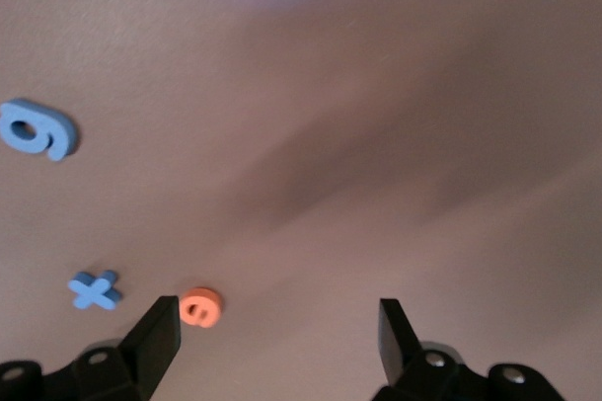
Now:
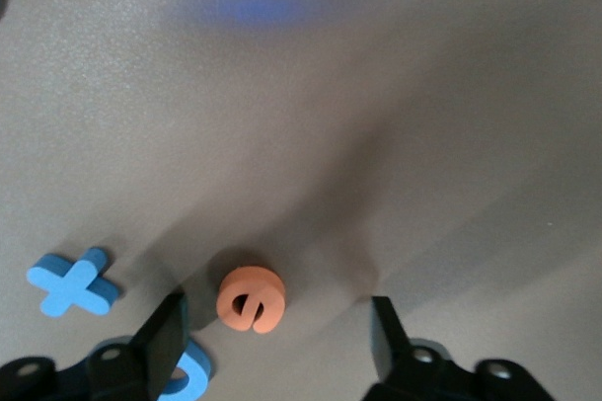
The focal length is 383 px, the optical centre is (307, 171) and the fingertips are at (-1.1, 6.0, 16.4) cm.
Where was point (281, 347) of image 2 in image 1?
[217, 336]
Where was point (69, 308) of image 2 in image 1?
[90, 304]
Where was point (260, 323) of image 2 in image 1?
[204, 321]
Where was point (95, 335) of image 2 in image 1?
[104, 322]
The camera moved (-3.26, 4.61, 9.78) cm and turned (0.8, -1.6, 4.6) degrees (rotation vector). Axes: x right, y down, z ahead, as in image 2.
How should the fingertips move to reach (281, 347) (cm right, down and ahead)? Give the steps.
Match in image 1: (217, 336)
Lens distortion: small
Without the rotation = (217, 336) rotated by (-0.8, 1.6, -4.6) degrees = (241, 348)
Disparity in x = 241 - 281 = -40 px
Pixels from centre = 241 - 307 = -66 px
Depth = (focal length × move right - pixels from centre × move ahead) / disparity = (383 × (-3.26) - (-66) × 9.78) / (-40) = (-1248.58 - (-645.48)) / (-40) = -603.1 / (-40) = 15.1 cm
Right of the camera = (x - centre x) × depth / focal length = (281 - 307) × 15.1 / 383 = -1.0 cm
Down from the camera = (y - centre y) × depth / focal length = (347 - 171) × 15.1 / 383 = 6.9 cm
Offset = (right, down, depth) - fingertips = (-1.0, 6.9, 15.1) - (-1.1, 6.0, 16.4) = (0.1, 0.9, -1.3) cm
Is that point where the fingertips would close? yes
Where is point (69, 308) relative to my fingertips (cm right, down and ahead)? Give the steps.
Match in image 1: (90, 304)
Lens distortion: small
Without the rotation = (90, 304) rotated by (-0.8, 1.6, -4.6) degrees = (114, 324)
Disparity in x = 114 - 69 = 45 px
Pixels from centre = 114 - 307 = -193 px
Depth = (focal length × move right - pixels from centre × move ahead) / disparity = (383 × (-3.26) - (-193) × 9.78) / 45 = (-1248.58 - (-1887.54)) / 45 = 638.96 / 45 = 14.2 cm
Right of the camera = (x - centre x) × depth / focal length = (69 - 307) × 14.2 / 383 = -8.8 cm
Down from the camera = (y - centre y) × depth / focal length = (308 - 171) × 14.2 / 383 = 5.1 cm
Offset = (right, down, depth) - fingertips = (-8.8, 5.1, 14.2) - (-1.1, 6.0, 16.4) = (-7.7, -0.9, -2.2) cm
Is that point where the fingertips would close? no
